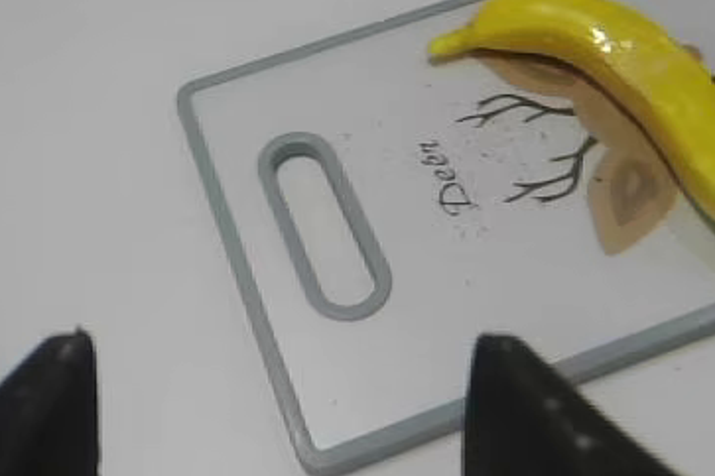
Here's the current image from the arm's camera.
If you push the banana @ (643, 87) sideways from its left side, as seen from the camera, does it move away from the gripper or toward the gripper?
away from the gripper

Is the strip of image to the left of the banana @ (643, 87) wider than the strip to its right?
yes

